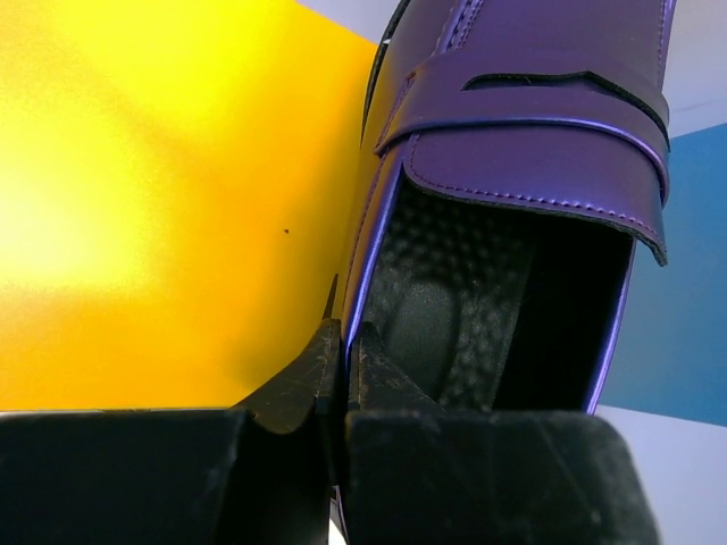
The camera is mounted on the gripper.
Looking at this photo, is point (451, 327) or point (324, 118) farther from where the picture was taken?

point (324, 118)

How far away does point (446, 242) sit from the point where this was shot?

18.6 centimeters

Which one is less deep in the scene, point (168, 116) or point (542, 66)?

point (542, 66)

Compute the depth of point (459, 296) in camera coordinates.

18.2 centimeters

From the camera, how far is point (28, 182)?

15.5 centimeters

